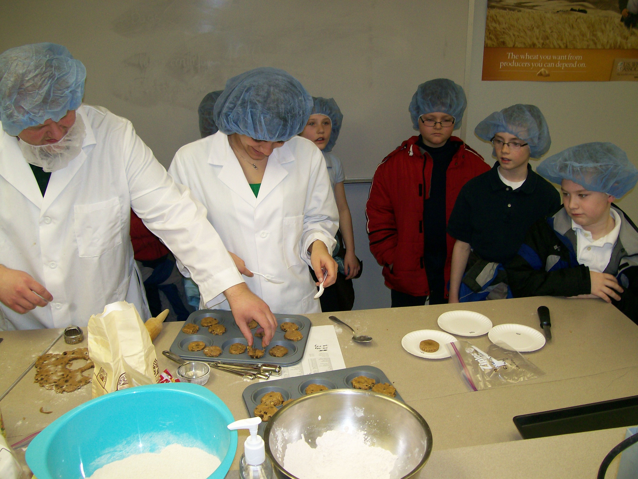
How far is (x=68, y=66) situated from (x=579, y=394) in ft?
5.96

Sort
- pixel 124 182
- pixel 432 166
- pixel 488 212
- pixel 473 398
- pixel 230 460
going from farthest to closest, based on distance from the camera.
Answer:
pixel 432 166
pixel 488 212
pixel 124 182
pixel 473 398
pixel 230 460

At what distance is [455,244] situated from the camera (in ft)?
7.71

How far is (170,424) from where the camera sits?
87cm

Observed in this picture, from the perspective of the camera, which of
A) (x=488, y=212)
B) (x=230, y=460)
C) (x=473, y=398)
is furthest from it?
(x=488, y=212)

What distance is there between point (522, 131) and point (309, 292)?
1357 mm

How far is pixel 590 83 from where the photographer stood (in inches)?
130

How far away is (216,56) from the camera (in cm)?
293

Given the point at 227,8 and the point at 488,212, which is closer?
the point at 488,212

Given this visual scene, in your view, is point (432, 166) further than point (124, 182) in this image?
Yes

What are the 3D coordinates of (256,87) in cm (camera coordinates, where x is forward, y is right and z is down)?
(165, -23, -57)

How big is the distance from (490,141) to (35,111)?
7.28ft

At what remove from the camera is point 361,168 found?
330 centimetres

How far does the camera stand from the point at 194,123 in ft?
9.99

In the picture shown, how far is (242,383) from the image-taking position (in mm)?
1292

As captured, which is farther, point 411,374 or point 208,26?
point 208,26

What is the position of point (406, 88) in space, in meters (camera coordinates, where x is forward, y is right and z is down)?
(3.15, 0.63, -1.08)

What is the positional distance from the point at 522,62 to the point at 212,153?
98.6 inches

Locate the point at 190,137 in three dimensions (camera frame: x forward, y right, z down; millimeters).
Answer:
(3068, -896, -710)

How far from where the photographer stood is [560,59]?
10.5 feet

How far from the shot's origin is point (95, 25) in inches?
109

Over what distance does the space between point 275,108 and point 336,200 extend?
4.41 feet

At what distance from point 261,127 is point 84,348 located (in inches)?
38.3
